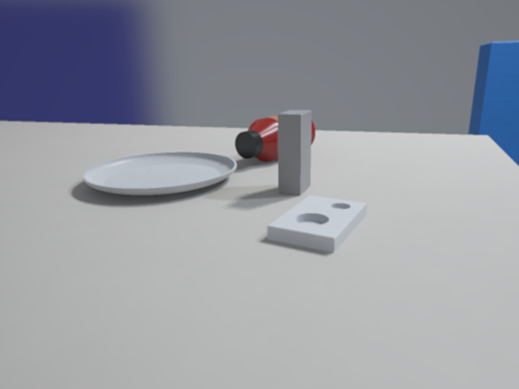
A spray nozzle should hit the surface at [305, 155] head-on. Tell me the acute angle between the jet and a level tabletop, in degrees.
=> ~0 deg
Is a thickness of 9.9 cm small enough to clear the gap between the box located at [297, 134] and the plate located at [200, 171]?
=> no
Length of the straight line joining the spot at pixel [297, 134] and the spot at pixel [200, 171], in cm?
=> ~13.1 cm
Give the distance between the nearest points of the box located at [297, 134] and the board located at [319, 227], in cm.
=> ~2.7 cm
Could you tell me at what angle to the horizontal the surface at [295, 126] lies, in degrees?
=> ~90 deg
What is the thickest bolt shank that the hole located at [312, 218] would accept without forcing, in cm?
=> ~2.2 cm
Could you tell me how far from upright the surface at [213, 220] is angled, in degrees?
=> ~90 deg
